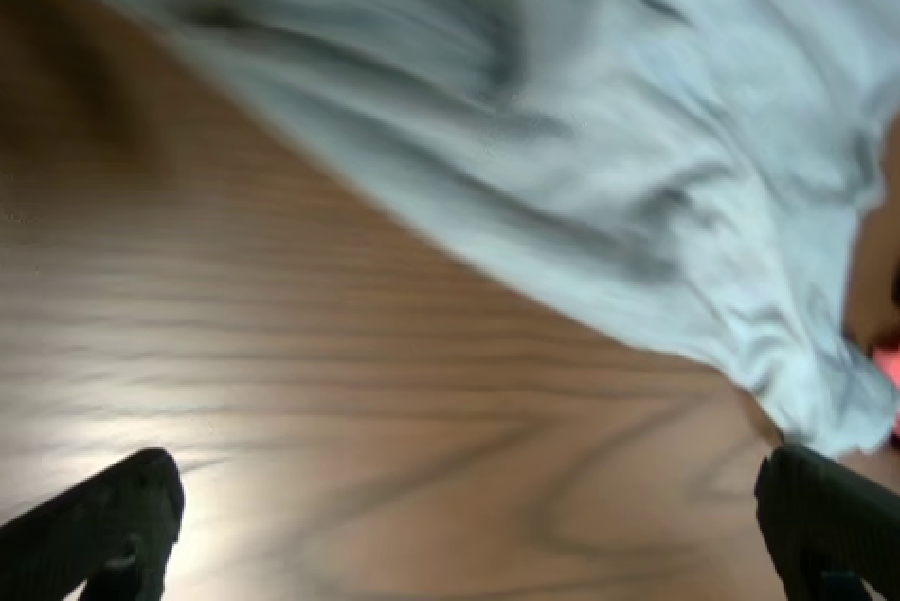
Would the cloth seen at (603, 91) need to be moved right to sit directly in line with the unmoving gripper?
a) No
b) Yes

a

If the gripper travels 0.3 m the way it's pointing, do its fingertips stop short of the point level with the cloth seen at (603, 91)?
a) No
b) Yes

a

